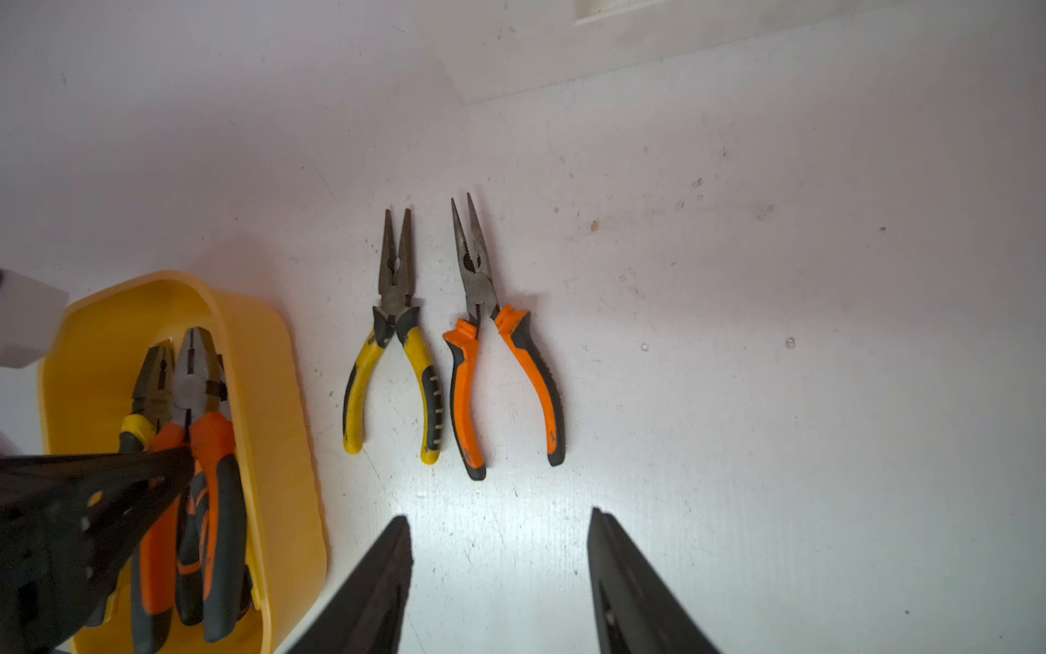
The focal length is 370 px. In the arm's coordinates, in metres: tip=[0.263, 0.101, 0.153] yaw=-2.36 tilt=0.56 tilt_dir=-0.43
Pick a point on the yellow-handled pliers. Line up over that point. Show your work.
Yellow-handled pliers: at (394, 314)
Spot straight below the gripper: (556, 430)
Offset right in the image: about -0.111 m
Offset up in the image: about 0.067 m
Image right, in the arm's axes = (cos(yaw), sin(yaw)) = (cos(-2.36), sin(-2.36)) = (-0.710, -0.704)
Image up, in the arm's axes = (-sin(yaw), cos(yaw)) = (0.704, -0.710)
Move = offset right * image right + offset up * image up = -0.111 * (-0.710, -0.704) + 0.067 * (0.704, -0.710) = (0.126, 0.031) m
Goal = tip + move = (0.263, 0.101) + (0.126, 0.031) = (0.389, 0.132) m
Length of the move = sqrt(0.126^2 + 0.031^2) = 0.130 m
Lined up before moving (within 0.02 m)? 0.130 >= 0.02, so no
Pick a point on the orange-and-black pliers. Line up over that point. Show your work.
Orange-and-black pliers: at (481, 298)
Spot straight below the gripper: (556, 430)
Offset right in the image: about -0.048 m
Offset up in the image: about 0.075 m
Image right, in the arm's axes = (cos(yaw), sin(yaw)) = (cos(-2.36), sin(-2.36)) = (-0.710, -0.704)
Image up, in the arm's axes = (-sin(yaw), cos(yaw)) = (0.704, -0.710)
Move = offset right * image right + offset up * image up = -0.048 * (-0.710, -0.704) + 0.075 * (0.704, -0.710) = (0.087, -0.019) m
Goal = tip + move = (0.263, 0.101) + (0.087, -0.019) = (0.350, 0.082) m
Length of the move = sqrt(0.087^2 + (-0.019)^2) = 0.089 m
Lined up before moving (within 0.02 m)? 0.089 >= 0.02, so no
